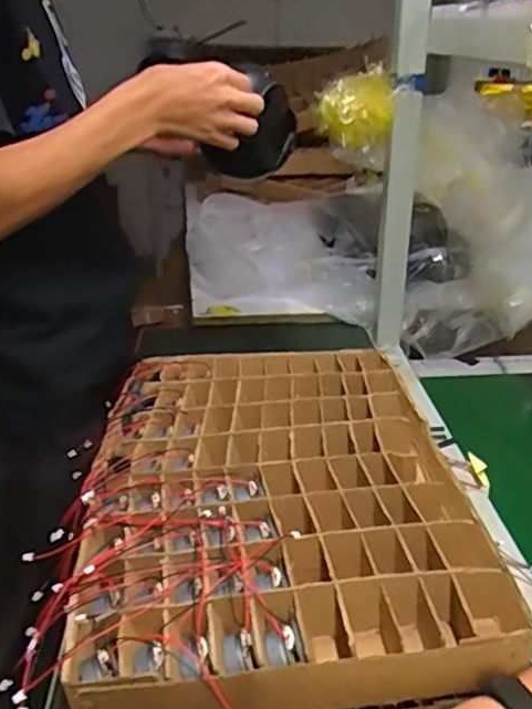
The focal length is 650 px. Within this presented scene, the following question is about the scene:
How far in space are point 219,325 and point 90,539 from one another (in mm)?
674

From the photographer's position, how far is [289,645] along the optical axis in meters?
0.434

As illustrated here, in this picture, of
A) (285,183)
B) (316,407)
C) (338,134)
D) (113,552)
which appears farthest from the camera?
(285,183)

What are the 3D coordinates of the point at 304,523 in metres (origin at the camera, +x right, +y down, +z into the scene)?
(0.033, 0.144, 0.551)

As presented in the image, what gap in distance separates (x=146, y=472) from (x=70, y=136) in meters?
0.315

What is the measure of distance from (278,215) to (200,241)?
0.239 m

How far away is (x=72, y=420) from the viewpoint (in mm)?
754

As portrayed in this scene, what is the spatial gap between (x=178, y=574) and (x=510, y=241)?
988 mm

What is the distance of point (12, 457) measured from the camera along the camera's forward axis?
73.0 centimetres

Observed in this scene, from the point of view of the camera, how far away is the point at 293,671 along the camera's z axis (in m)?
0.412

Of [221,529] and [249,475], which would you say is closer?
[221,529]

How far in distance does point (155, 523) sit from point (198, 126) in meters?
0.390

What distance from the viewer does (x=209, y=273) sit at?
1.299m

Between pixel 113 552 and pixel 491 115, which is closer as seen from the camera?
pixel 113 552

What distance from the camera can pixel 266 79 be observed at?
2.483ft

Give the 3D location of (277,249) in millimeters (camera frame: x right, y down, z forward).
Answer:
(26, -226, 1425)

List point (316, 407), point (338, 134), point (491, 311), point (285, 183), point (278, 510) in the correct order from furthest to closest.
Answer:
point (285, 183), point (491, 311), point (338, 134), point (316, 407), point (278, 510)

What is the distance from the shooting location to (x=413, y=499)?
0.562m

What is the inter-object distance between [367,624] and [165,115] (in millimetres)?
493

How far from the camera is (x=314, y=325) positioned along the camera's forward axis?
46.00 inches

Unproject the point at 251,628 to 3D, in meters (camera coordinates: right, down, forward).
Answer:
(-0.010, 0.187, 0.443)

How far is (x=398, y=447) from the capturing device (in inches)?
25.25

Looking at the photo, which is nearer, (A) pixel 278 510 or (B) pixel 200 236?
(A) pixel 278 510
